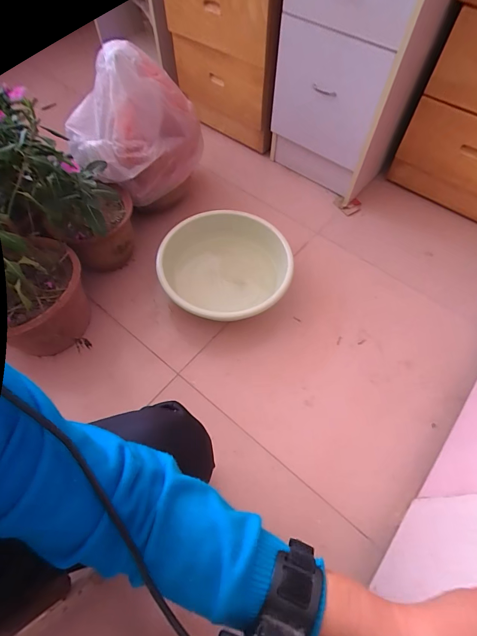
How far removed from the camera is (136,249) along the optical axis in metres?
0.99

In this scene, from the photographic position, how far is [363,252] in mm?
1061

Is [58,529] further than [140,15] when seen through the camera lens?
No

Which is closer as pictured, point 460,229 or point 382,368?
point 382,368

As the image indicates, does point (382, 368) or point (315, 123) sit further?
point (315, 123)

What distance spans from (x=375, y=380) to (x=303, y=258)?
0.41m

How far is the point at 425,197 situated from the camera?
1151mm

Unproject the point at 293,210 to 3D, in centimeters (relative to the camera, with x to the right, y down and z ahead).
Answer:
(19.4, -38.1, 118.9)

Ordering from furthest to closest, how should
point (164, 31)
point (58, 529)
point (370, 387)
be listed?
1. point (164, 31)
2. point (370, 387)
3. point (58, 529)

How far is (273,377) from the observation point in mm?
823

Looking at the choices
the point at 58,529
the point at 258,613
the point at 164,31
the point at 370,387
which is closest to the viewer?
the point at 58,529

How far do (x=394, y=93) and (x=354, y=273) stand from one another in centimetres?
49.0

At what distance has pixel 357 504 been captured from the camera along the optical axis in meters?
0.70

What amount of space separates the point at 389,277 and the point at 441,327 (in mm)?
206

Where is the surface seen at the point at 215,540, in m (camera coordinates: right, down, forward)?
(-0.017, 0.169, 0.255)

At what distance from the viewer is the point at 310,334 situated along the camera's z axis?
0.89 m

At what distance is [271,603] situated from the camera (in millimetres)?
240

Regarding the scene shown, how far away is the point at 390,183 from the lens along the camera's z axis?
1.20 m

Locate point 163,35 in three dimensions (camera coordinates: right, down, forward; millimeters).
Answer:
(-254, -953, 1130)

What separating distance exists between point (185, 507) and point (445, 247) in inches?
44.70

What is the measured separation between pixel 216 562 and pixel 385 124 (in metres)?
1.18

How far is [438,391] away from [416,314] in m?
0.23

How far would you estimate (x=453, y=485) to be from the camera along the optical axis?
1.839 ft
